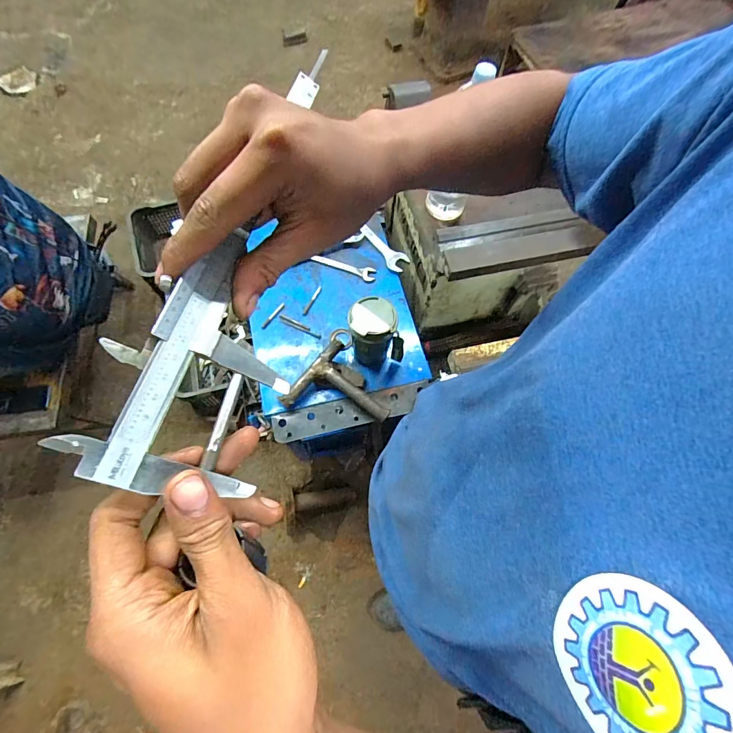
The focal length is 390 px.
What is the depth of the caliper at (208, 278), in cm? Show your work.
Edges: (319, 85), (73, 475)
True span across the view ≈ 26.3 cm
Span in the image = sqrt((319 - 73)^2 + (475 - 85)^2) = 461 px
Distance from the camera = focal length * true span / span in the image = 390 * 26.3 / 461 = 22.2 cm
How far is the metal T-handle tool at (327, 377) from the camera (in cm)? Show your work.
Edges: (284, 407), (384, 407)
True span across the view ≈ 19.1 cm
Span in the image = 384 - 284 = 100 px
Distance from the camera = focal length * true span / span in the image = 390 * 19.1 / 100 = 74.5 cm
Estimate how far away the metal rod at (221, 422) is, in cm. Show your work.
Edges: (239, 373), (205, 470)
True span across the view ≈ 4.9 cm
Span in the image = sqrt((239 - 205)^2 + (470 - 373)^2) = 103 px
Distance from the camera = focal length * true span / span in the image = 390 * 4.9 / 103 = 18.6 cm
